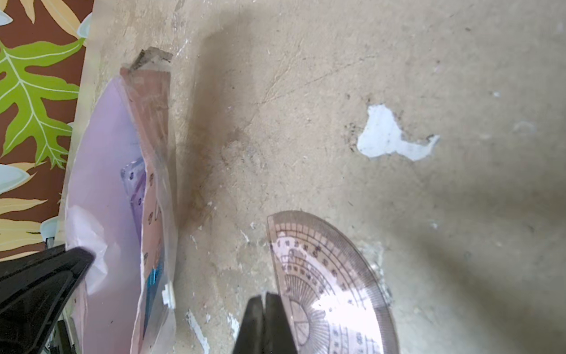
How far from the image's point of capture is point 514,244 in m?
0.100

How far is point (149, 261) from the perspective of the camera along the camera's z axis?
16.8 centimetres

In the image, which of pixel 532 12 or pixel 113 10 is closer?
pixel 532 12

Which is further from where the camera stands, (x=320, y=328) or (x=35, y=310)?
(x=35, y=310)

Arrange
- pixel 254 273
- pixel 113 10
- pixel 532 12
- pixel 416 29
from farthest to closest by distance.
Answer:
pixel 113 10, pixel 254 273, pixel 416 29, pixel 532 12

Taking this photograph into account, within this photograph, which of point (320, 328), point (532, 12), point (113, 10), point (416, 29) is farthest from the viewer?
point (113, 10)

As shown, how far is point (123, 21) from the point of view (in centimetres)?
35.7

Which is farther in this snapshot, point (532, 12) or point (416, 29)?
point (416, 29)

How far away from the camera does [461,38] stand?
0.354 ft

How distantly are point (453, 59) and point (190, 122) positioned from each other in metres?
0.183

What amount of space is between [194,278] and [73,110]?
1.688 ft

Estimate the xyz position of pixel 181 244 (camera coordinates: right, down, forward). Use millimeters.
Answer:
(-80, 48, 235)

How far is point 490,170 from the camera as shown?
10.4cm

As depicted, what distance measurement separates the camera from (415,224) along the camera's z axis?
119mm

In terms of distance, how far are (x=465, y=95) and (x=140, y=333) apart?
18.9cm

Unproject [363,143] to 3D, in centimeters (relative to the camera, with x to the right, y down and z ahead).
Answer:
(3.4, -1.4, 13.3)

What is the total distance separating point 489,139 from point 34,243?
2.493 ft

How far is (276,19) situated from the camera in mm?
169

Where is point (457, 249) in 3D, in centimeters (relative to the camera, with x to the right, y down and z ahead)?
(5.8, 2.2, 11.0)

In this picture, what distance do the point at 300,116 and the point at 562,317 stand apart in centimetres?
11.3

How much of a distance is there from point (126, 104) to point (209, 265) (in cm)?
11.3

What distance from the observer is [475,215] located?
10.7cm

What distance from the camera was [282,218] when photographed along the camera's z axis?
0.163m
